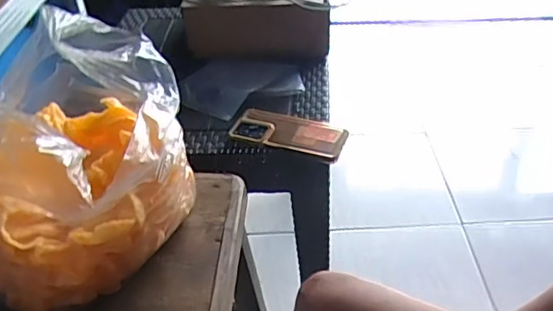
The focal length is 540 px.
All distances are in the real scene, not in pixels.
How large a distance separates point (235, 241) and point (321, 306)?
0.168 m

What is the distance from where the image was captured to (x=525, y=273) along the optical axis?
45.95 inches

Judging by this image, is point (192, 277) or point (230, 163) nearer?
point (192, 277)

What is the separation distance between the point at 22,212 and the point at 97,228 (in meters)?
0.071

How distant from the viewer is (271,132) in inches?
32.20

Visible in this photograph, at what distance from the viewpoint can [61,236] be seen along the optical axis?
52.1 cm

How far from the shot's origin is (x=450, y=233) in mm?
1258

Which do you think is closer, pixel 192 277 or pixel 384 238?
pixel 192 277

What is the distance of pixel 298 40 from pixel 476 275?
658 mm

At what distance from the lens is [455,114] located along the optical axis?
1980mm

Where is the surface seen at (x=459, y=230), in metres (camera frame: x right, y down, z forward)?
(0.438, 0.179, 1.258)

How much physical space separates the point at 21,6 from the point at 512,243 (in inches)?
45.55

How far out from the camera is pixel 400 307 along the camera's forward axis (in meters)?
0.524

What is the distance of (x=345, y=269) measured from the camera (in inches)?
47.77

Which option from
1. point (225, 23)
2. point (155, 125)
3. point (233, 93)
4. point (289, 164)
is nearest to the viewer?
point (155, 125)

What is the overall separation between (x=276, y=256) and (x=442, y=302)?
1.261 feet

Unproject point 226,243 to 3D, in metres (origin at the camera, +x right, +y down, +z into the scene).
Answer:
(-0.060, 0.107, 0.658)

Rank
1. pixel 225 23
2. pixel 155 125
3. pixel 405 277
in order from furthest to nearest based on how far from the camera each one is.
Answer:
pixel 405 277, pixel 225 23, pixel 155 125

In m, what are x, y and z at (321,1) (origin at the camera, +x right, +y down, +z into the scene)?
(0.080, -0.264, 0.949)

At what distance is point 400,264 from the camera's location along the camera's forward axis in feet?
3.990

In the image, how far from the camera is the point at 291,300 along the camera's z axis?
1.118 meters

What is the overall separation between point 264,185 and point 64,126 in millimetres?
309

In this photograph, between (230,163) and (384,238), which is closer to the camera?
(230,163)
